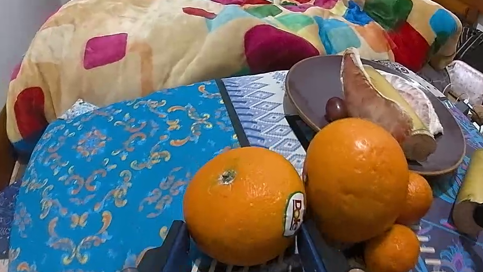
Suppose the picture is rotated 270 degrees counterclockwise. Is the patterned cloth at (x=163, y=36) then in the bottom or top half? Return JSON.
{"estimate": "top"}
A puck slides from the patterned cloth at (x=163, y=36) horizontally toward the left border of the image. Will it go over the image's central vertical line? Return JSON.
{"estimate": "no"}
